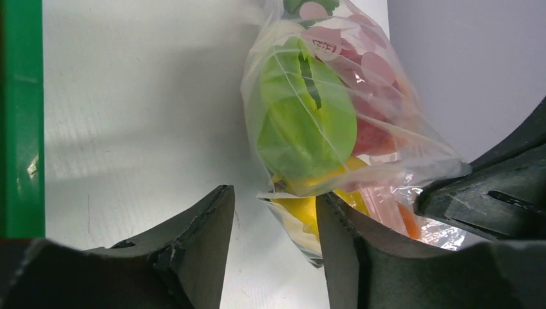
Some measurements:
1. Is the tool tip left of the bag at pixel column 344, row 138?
yes
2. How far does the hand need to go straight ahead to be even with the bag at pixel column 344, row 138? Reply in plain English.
Looking down the gripper's axis, the fingertips are behind the bag at pixel column 344, row 138 by 2.1 cm.
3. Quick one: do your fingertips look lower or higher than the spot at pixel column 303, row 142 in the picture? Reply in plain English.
The fingertips are lower in the picture.
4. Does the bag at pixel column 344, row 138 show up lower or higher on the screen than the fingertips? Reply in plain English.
In the picture, the bag at pixel column 344, row 138 appears higher than the fingertips.
